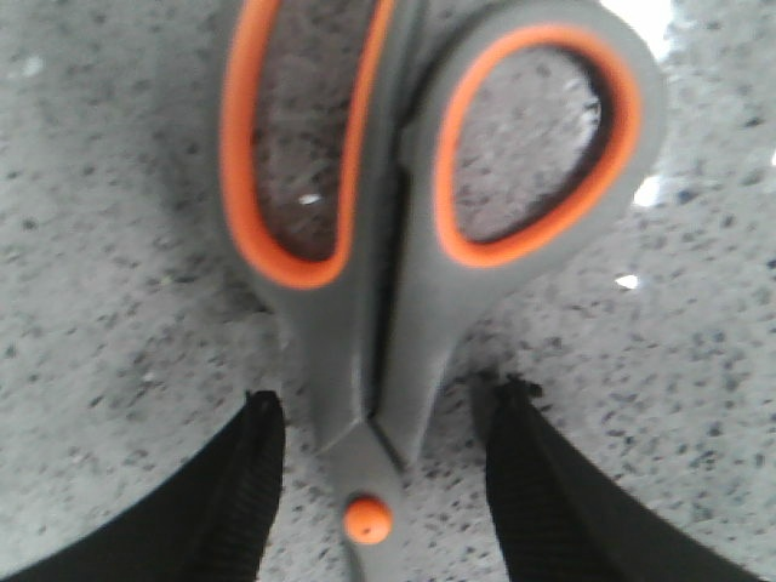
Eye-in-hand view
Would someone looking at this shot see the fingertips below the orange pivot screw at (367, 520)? no
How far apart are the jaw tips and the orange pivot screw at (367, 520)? 0.025 m
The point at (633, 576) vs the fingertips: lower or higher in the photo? lower
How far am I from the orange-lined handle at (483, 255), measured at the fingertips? 0.040 m
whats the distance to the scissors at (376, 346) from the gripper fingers 0.018 m
